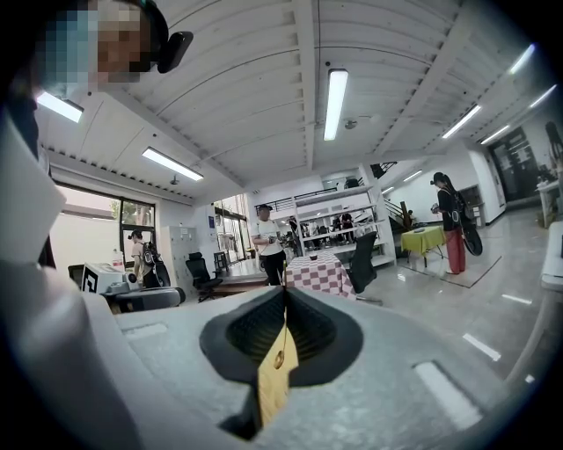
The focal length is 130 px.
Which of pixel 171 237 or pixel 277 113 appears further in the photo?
pixel 171 237

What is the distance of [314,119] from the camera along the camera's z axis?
1689mm

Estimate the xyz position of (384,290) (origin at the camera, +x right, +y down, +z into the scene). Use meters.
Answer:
(1.561, 1.064, 1.640)

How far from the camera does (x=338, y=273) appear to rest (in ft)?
4.07

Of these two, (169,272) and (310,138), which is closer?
(310,138)

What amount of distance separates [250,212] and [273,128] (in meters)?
3.30

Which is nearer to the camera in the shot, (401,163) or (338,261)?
(338,261)

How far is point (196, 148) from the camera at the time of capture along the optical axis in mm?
1947

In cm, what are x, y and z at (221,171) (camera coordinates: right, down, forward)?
(-140.8, -112.6, 270.4)

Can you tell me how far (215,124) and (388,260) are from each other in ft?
13.64

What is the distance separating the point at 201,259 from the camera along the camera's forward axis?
2.97 metres

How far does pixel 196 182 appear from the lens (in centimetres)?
310.1

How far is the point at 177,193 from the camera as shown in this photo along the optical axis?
335.3 centimetres

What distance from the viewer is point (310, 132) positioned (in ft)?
6.63

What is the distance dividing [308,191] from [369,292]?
368.6cm

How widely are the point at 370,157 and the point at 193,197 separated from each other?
18.327ft

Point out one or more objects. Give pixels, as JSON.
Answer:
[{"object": "spoon", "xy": [278, 357]}]

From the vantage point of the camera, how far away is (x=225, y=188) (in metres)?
3.83
